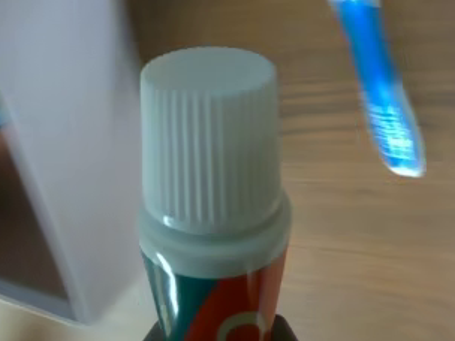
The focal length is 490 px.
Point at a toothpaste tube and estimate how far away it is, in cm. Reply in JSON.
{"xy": [216, 207], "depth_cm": 5.8}
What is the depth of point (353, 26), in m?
0.198
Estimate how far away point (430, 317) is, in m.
0.261
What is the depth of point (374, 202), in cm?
24.5
